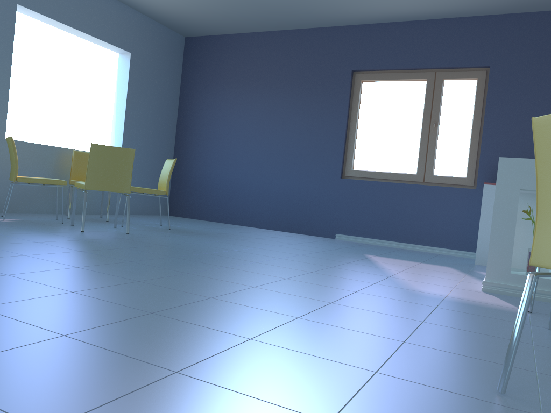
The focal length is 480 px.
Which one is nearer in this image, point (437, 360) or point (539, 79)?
point (437, 360)

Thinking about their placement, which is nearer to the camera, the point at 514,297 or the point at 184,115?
the point at 514,297

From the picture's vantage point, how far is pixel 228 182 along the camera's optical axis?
6267mm

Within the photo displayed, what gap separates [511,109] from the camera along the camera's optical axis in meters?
4.77

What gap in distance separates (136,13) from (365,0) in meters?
2.79

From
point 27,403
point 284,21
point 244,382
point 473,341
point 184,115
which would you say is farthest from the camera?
point 184,115

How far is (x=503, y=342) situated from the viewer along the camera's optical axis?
1707 millimetres

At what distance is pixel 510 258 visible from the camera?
277 centimetres

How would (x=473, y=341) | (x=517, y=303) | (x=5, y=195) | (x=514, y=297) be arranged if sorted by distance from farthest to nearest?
(x=5, y=195) > (x=514, y=297) > (x=517, y=303) > (x=473, y=341)

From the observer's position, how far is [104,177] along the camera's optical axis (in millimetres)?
3822

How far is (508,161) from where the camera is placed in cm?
279

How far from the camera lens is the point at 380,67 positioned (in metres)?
5.39

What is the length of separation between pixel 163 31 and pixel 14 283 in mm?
5140

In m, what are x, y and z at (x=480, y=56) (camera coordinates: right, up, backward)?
(2.11, 1.54, -4.91)

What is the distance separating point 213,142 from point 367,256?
3.09m

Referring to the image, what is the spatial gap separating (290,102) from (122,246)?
11.0 feet

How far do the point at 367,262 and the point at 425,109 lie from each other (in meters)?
2.31

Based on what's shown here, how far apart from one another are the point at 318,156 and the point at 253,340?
4.41 meters

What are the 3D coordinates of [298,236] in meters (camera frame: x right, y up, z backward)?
(0.26, -0.34, -5.37)

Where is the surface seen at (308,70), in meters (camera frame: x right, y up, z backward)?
(0.39, 1.65, -5.79)

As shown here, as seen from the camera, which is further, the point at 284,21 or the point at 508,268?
the point at 284,21

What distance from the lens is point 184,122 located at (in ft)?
21.7

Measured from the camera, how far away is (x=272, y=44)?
602cm
